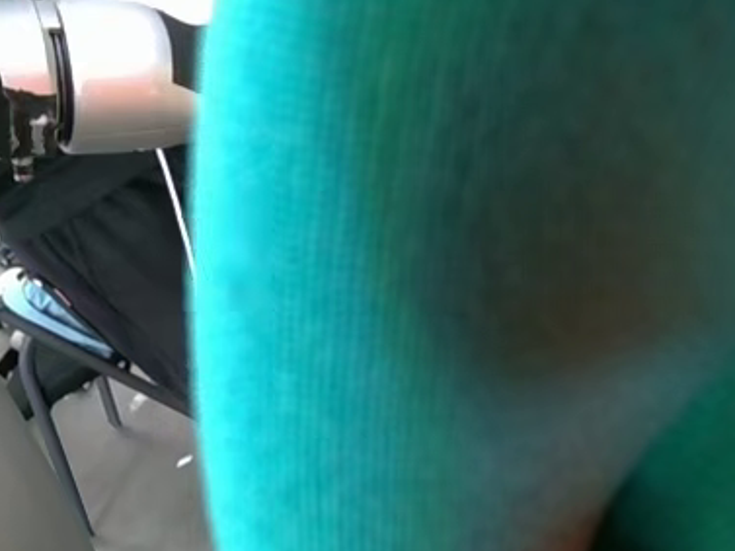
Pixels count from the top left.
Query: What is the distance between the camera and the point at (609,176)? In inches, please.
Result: 2.0 inches.
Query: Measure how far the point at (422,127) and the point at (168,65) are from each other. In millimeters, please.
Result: 327 millimeters.
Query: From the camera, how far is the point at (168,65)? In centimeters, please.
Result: 34.9 centimeters.
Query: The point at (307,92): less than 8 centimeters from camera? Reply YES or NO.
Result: YES.
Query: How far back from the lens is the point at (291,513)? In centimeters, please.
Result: 5.3 centimeters.
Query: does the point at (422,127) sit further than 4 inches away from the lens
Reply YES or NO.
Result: NO.
